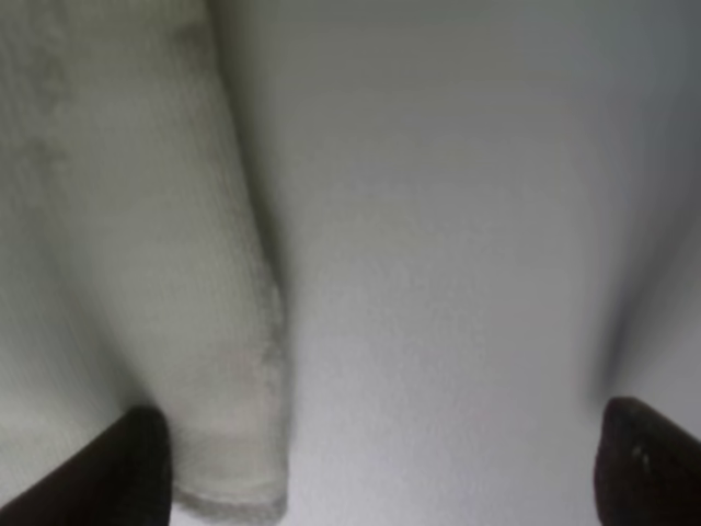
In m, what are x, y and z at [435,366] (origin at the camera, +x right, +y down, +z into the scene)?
(0.015, 0.019, 0.119)

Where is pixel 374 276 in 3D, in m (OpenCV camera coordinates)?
(0.004, 0.003, 0.110)

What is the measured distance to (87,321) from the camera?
111 millimetres

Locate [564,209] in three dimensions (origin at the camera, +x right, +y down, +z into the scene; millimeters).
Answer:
(33, -8, 104)

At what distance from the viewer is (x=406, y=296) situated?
4.41 inches

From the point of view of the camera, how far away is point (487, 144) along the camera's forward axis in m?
0.10

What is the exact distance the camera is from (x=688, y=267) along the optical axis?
11.0cm

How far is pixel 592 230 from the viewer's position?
10.6cm

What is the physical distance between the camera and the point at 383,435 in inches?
5.01

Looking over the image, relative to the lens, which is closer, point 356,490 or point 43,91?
point 43,91

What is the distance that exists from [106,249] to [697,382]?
0.10 meters

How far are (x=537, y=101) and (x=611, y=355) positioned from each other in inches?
1.93

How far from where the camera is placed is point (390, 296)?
112 mm

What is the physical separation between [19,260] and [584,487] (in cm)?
11.2

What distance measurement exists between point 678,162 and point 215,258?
0.07m

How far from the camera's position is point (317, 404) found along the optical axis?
0.12 m

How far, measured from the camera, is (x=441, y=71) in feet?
0.31

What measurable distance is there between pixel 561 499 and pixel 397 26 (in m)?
0.10

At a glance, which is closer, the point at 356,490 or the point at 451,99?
the point at 451,99

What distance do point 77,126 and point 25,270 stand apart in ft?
0.09

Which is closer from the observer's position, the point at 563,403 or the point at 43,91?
the point at 43,91
